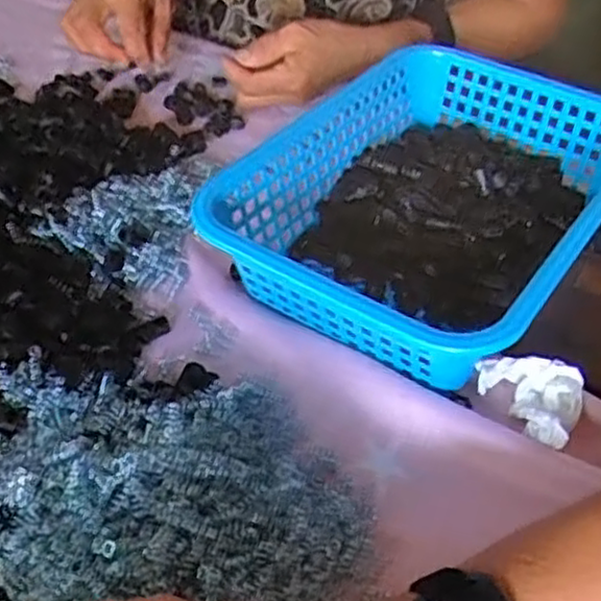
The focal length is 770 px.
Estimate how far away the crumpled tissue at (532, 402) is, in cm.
45.5
